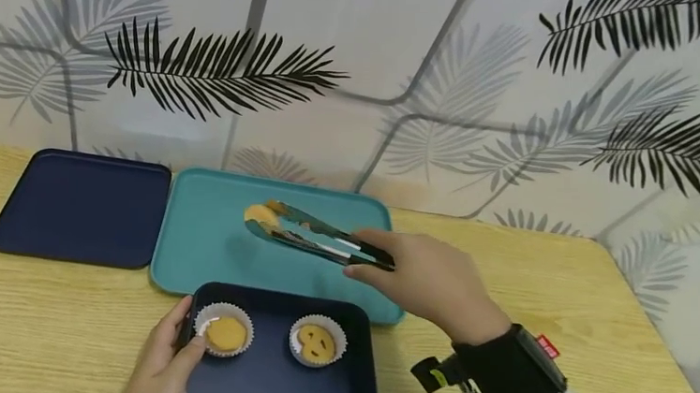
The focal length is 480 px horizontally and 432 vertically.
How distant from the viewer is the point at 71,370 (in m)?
0.424

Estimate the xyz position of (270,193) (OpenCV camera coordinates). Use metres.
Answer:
(-0.109, -0.004, 0.658)

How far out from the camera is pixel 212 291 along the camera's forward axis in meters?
0.482

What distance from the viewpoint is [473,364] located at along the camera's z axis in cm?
41.2

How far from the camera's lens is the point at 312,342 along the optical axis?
53.2 centimetres

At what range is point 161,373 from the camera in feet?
1.249

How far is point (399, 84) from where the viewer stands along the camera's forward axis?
1.848 feet

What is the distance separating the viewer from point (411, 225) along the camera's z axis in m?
0.732

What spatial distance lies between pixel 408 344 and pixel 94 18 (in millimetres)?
521

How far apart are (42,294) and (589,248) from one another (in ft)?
2.490

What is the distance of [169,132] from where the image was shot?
0.597m

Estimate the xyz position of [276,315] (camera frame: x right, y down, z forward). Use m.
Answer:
(-0.078, 0.140, 0.510)

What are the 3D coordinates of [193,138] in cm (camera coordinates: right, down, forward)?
(-20.4, -8.5, 60.8)

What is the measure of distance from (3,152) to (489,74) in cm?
61.0

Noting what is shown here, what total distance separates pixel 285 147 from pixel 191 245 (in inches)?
7.38

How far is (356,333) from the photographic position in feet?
1.701
